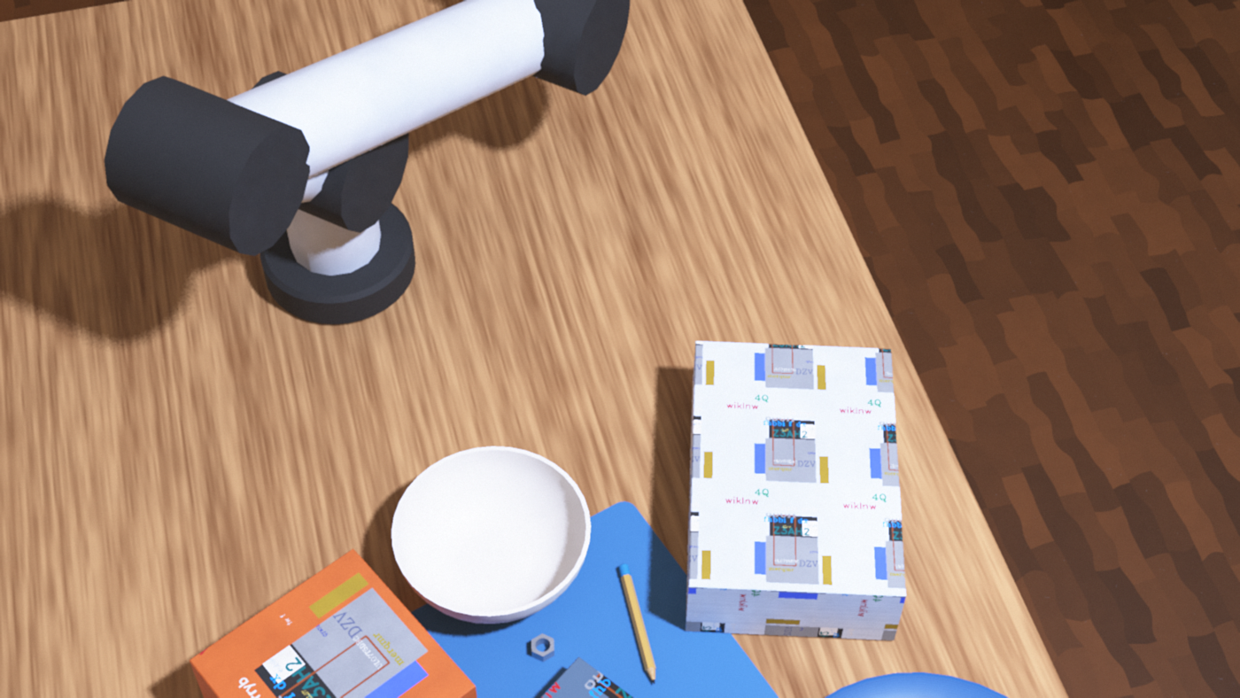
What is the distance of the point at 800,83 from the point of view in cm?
267.5

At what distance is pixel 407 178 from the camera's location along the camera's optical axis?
1539 millimetres

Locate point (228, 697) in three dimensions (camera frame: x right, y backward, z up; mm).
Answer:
(-258, -1150, -230)

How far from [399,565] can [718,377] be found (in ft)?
0.916

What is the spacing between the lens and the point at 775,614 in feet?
4.057

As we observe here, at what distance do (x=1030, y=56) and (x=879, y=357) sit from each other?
1.521 metres

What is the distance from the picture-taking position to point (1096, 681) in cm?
205.6

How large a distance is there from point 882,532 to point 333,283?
0.492 metres

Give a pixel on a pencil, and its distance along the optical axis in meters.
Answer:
[638,621], 1.259 meters

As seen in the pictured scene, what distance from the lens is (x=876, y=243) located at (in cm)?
247.6

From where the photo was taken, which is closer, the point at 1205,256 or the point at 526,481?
the point at 526,481

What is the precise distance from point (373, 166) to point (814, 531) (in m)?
0.436

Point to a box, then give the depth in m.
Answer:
[794,492], 1.259 m

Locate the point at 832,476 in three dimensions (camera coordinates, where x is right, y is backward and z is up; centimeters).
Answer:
(15.4, -126.8, -9.3)

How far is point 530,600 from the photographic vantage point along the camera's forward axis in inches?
49.88

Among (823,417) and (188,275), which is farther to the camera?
(188,275)

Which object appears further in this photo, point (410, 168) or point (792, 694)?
point (410, 168)

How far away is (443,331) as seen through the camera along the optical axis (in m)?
1.433

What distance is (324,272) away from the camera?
4.666 ft
